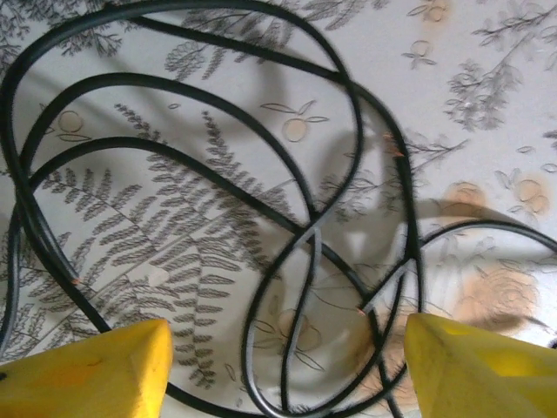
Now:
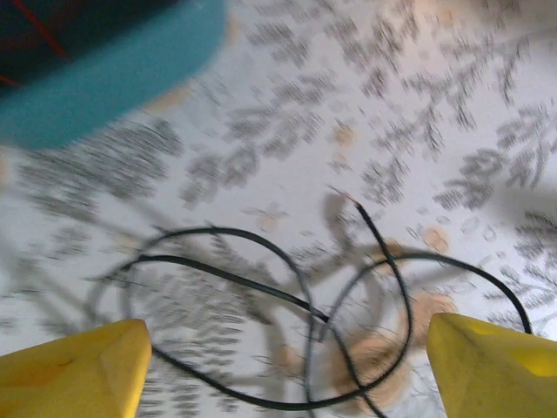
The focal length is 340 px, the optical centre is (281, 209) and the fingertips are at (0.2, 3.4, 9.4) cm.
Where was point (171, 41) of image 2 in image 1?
out of view
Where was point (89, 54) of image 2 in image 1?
out of view
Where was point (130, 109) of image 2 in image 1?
out of view
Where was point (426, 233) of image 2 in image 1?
[524, 184]
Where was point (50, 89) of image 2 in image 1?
out of view
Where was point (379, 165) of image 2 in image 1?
[479, 68]
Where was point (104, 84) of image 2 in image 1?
out of view
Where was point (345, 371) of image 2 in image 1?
[371, 355]
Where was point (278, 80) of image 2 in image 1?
out of view
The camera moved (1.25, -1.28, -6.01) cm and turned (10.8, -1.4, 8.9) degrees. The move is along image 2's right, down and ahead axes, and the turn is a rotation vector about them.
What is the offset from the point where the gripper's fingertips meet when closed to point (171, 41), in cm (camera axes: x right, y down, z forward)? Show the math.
Same point in image 1: out of view, so can't triangulate
Estimated depth ≈ 13.6 cm
Right of the camera = (x − centre x) × depth ÷ focal length = (171 − 281) × 13.6 ÷ 340 = -4.4 cm
Down from the camera = (y − centre y) × depth ÷ focal length = (41 − 209) × 13.6 ÷ 340 = -6.7 cm
Offset = (right, down, depth) − fingertips = (-4.4, -6.7, 13.6) − (0.2, 3.4, 9.4) = (-4.6, -10.1, 4.2) cm
Is that point where the fingertips would close? no
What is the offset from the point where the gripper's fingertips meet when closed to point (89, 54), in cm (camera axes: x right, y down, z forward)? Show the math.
Same point in image 1: out of view, so can't triangulate
Estimated depth ≈ 11.7 cm
Right of the camera = (x − centre x) × depth ÷ focal length = (89 − 281) × 11.7 ÷ 340 = -6.6 cm
Down from the camera = (y − centre y) × depth ÷ focal length = (54 − 209) × 11.7 ÷ 340 = -5.3 cm
Offset = (right, down, depth) − fingertips = (-6.6, -5.3, 11.7) − (0.2, 3.4, 9.4) = (-6.8, -8.7, 2.3) cm
Is that point where the fingertips would close? no
